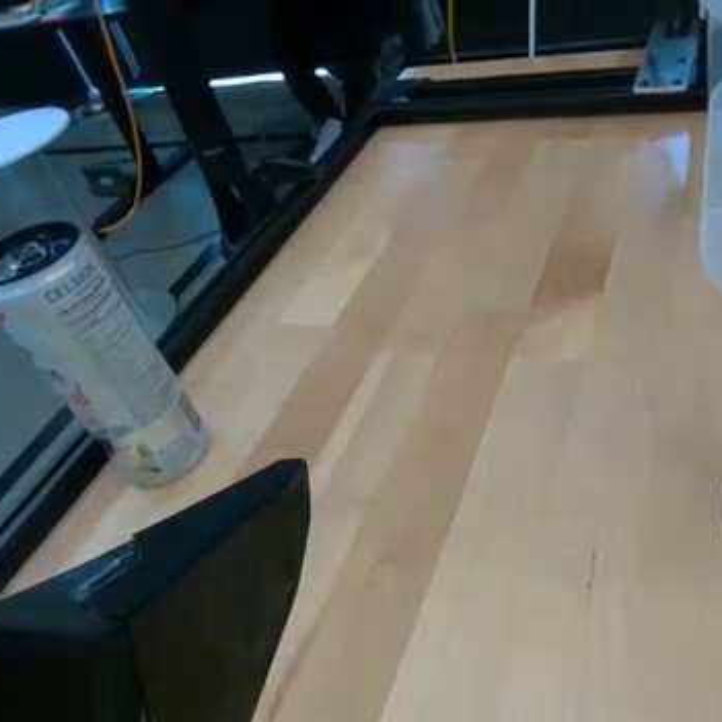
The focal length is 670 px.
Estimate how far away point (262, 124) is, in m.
3.145
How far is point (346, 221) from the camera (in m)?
0.609
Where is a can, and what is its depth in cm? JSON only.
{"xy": [48, 286], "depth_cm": 31.1}
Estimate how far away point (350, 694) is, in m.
0.294
